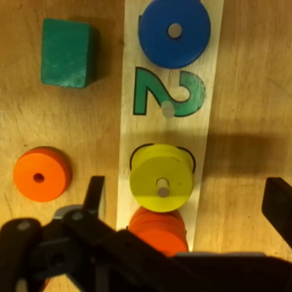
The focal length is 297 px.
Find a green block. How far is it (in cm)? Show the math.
Position in the image: (64, 54)
Edges: (66, 86), (72, 21)
Span in pixels = √((72 − 66)² + (86 − 21)²) = 65 px
True span ≈ 3.2 cm
Depth = focal length × true span / span in pixels = 297 × 3.2 / 65 = 14.6 cm
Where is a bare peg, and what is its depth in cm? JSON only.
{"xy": [167, 109], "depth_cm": 18.5}
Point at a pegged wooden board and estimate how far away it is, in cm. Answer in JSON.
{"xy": [161, 132], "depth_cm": 19.1}
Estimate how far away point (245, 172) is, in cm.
19.8
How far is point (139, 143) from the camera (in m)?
0.194
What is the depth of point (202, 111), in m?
0.186
